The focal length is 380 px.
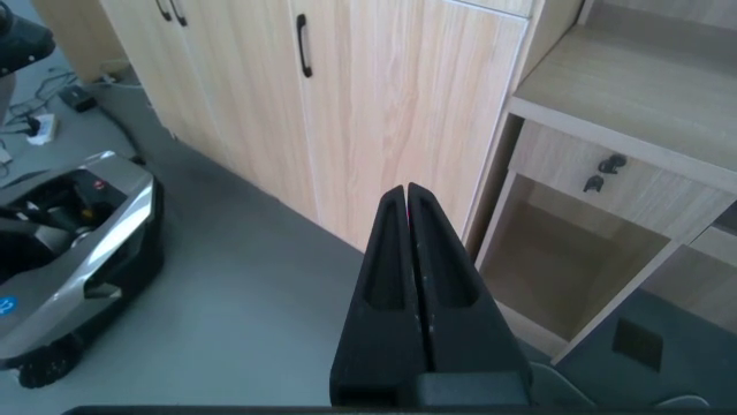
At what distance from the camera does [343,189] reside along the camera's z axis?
3.159 ft

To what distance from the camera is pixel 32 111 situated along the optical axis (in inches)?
59.39

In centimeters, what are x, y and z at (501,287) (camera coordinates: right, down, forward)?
(34.8, 19.5, 101.8)

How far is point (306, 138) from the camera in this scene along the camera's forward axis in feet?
3.027

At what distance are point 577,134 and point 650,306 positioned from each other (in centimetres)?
87.4

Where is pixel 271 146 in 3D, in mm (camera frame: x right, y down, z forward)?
(-276, -186, 1040)

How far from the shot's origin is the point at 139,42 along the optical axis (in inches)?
42.87

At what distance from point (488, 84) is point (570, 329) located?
0.671 m

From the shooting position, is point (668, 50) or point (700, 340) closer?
point (668, 50)

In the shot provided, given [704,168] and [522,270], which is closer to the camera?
[704,168]

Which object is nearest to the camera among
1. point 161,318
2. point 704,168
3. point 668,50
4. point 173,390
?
point 704,168

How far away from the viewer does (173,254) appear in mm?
1142

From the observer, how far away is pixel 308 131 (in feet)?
2.963

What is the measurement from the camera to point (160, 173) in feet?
4.382

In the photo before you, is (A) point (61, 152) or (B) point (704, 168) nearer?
(B) point (704, 168)

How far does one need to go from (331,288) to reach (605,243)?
31.19 inches

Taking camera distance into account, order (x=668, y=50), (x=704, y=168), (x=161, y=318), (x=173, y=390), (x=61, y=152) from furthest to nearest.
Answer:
(x=61, y=152) → (x=161, y=318) → (x=173, y=390) → (x=668, y=50) → (x=704, y=168)

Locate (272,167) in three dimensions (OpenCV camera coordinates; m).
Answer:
(-0.289, -0.137, 1.103)

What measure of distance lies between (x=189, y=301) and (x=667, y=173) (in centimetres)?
110.3

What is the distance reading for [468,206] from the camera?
775mm

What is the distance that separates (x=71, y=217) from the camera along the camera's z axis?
3.382ft

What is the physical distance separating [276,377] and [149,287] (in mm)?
471

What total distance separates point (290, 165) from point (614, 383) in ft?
3.421
